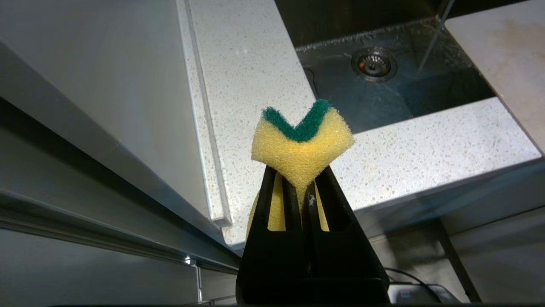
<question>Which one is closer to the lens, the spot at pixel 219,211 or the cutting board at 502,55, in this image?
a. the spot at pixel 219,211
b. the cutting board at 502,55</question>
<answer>a.</answer>
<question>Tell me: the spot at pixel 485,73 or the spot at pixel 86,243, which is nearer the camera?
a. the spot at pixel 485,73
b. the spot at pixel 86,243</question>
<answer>b.</answer>
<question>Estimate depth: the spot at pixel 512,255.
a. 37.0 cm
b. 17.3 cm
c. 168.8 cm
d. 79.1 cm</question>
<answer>d.</answer>
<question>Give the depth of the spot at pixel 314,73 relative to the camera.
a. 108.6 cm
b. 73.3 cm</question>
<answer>b.</answer>
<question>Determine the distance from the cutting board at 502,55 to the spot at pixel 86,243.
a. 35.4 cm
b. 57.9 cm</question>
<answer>b.</answer>
